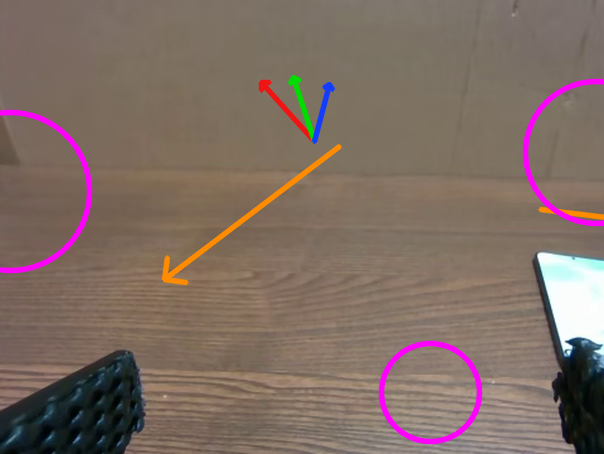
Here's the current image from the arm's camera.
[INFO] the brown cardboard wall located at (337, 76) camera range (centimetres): 54.5
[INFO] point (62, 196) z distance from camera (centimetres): 56.9
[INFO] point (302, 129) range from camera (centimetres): 58.6
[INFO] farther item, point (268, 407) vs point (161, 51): point (161, 51)
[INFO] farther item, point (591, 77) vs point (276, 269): point (591, 77)
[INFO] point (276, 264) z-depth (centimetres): 41.8
